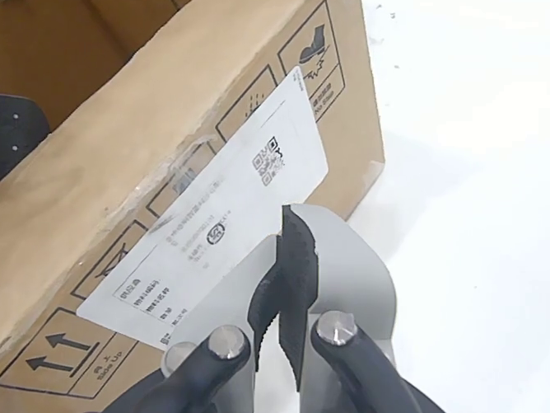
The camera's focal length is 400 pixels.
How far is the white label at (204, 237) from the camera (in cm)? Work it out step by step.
Physical size ≈ 12.6 cm
Edge pixels: (120, 332), (314, 117)
Size in the image = √((314 - 120)² + (332 - 117)²) = 290 px
Distance = focal length × physical size / size in the image = 400 × 12.6 / 290 = 17.4 cm
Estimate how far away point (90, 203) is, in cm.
14.1
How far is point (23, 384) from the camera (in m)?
0.137
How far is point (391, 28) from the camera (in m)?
0.345
